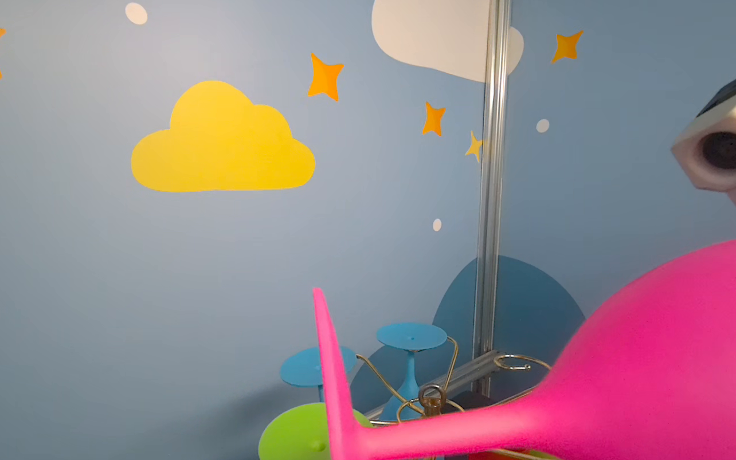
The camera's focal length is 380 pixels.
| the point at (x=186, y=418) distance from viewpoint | 50.8 cm |
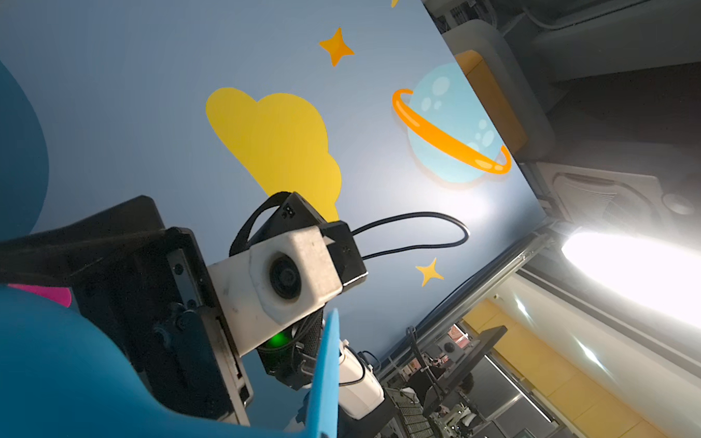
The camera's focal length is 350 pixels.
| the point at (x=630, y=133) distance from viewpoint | 270.7 cm |
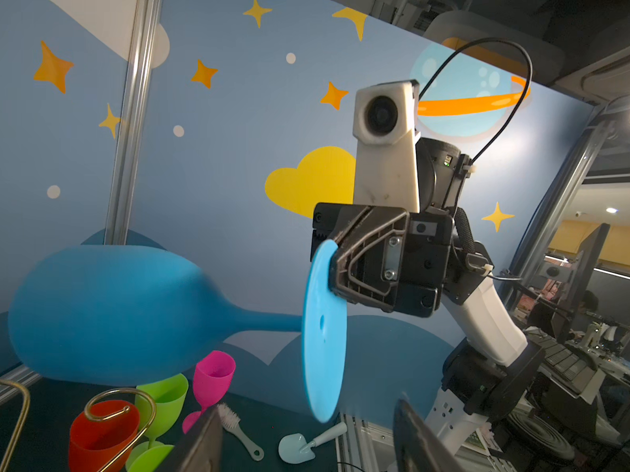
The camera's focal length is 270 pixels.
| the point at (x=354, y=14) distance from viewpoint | 63.1 cm |
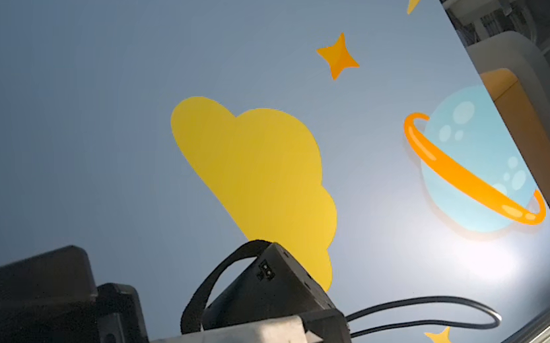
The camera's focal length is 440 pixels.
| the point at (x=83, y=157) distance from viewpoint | 69.3 cm |
